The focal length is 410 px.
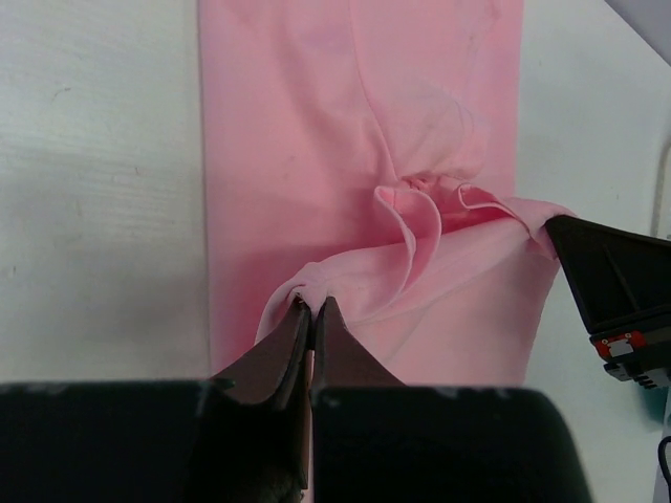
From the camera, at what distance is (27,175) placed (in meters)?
0.153

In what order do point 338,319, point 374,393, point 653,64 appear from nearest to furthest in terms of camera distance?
point 374,393
point 338,319
point 653,64

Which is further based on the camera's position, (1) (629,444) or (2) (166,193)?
(1) (629,444)

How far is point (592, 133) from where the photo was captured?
395 millimetres

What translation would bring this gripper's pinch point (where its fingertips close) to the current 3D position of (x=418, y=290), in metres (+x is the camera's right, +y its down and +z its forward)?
(0.049, 0.001, 0.062)

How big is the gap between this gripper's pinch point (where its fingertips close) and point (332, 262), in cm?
3.1

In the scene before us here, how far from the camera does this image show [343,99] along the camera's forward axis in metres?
0.219

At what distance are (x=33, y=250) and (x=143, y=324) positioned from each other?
5.1cm

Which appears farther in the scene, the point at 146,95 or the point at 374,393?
the point at 146,95

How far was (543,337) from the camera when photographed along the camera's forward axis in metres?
0.377

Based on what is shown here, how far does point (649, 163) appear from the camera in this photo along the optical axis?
47.9 centimetres

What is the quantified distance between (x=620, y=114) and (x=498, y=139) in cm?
21.8

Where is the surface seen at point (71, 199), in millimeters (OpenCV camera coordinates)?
(-103, -22, 161)

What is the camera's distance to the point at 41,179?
0.155 m

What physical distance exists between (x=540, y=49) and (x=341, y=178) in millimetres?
230

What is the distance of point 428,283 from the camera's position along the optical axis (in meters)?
0.213

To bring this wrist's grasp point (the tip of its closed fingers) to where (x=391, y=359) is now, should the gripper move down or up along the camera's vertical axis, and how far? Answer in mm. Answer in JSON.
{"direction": "down", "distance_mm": 46}

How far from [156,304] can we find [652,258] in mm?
247

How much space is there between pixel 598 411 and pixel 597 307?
0.330 m

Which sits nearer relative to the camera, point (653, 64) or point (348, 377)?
point (348, 377)

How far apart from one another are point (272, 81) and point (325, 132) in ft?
0.121

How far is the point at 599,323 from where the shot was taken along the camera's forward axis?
0.209 metres

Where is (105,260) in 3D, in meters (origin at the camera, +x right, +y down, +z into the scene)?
(-0.095, 0.002, 0.170)

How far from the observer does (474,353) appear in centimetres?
27.5

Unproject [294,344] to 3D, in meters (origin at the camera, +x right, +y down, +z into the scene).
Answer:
(-0.009, 0.021, 0.097)

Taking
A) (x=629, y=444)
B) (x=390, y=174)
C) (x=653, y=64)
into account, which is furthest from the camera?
(x=629, y=444)

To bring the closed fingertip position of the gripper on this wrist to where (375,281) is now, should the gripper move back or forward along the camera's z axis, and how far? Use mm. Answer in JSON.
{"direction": "forward", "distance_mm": 43}
